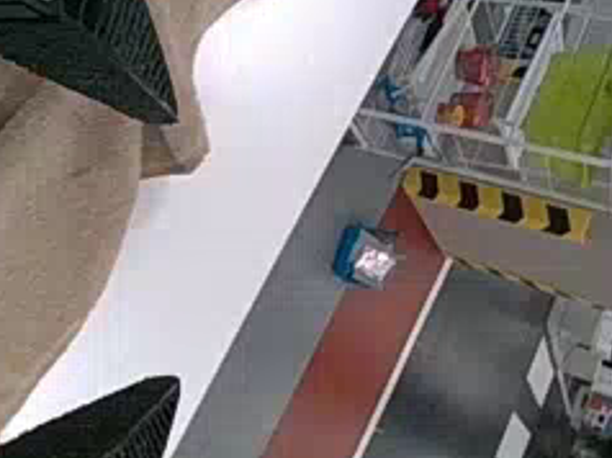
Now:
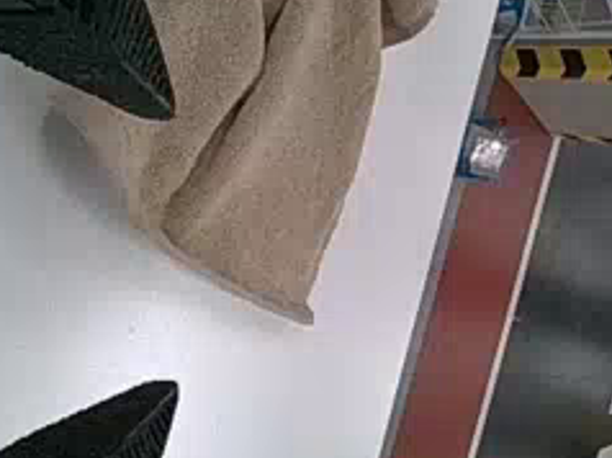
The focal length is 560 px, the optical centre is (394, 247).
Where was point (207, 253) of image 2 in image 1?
out of view
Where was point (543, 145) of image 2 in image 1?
[434, 264]
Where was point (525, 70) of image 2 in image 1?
[426, 192]
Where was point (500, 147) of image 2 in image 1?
[386, 259]
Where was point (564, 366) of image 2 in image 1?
out of view
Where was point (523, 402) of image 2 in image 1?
out of view
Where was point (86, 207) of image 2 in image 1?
out of view
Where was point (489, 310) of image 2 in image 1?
[351, 417]
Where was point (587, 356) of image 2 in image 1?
out of view
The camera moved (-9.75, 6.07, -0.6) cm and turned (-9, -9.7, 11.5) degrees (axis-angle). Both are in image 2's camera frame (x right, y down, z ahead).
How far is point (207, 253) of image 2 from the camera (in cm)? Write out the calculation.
Same point in image 1: out of view, so can't triangulate
Depth ≈ 32.2 cm
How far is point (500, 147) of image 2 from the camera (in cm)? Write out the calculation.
Same point in image 1: (386, 259)
Lens distortion: small
Corrected for the turn = (386, 259) rotated by (9, 9.7, -11.5) degrees = (475, 162)
Disparity in x = 475 − 500 = -25 px
Pixels from centre = 475 − 394 = 81 px
Depth = (focal length × move right − pixels from centre × move ahead) / disparity = (560 × (-9.75) − 81 × (-0.6)) / (-25) = (-5460 − (-48.6)) / (-25) = -5411.4 / (-25) = 216.5 cm
